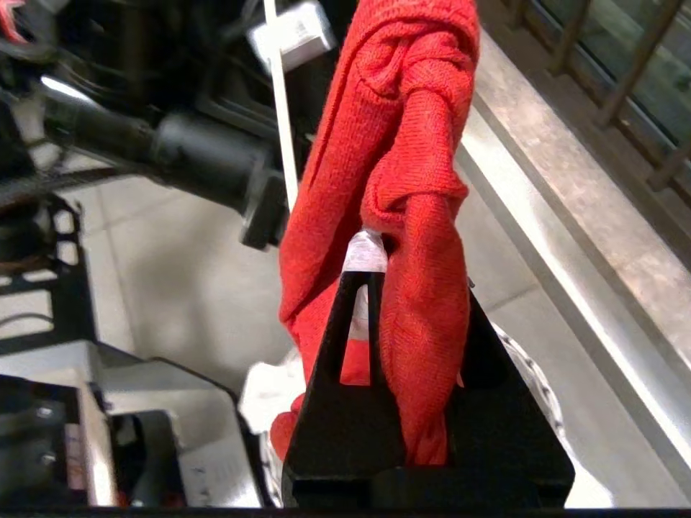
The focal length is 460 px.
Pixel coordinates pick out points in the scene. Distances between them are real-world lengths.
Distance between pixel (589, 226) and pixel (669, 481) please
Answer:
roughly 494 mm
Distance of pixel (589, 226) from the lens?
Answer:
roughly 725 mm
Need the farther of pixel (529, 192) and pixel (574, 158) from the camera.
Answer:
pixel (529, 192)
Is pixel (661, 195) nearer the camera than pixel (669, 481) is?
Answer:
yes
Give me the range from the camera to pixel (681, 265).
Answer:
roughly 677 mm
